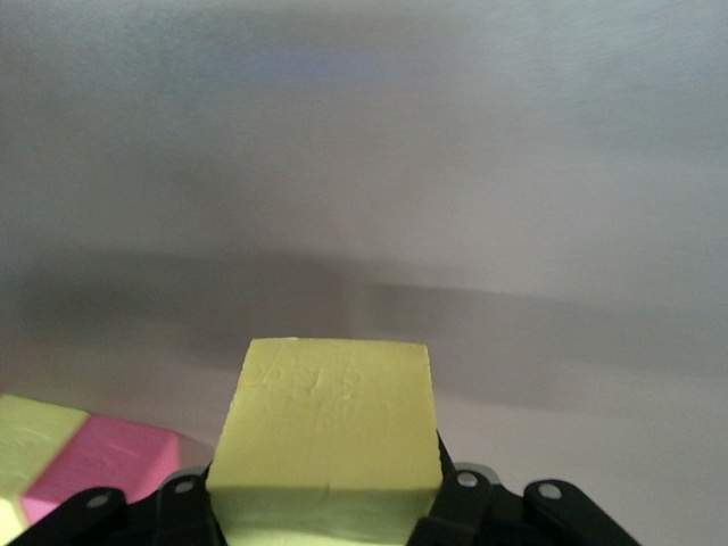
Prompt: How far back from the lens is the point at x=357, y=261?
Response: 21.0 cm

Prompt: How long would a straight line from the point at x=545, y=63 to the point at x=165, y=195 be?
Response: 17.2 cm

Prompt: Locate a yellow block with one point.
Response: x=329, y=438

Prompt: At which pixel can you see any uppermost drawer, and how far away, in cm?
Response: I don't see the uppermost drawer anywhere in the frame.

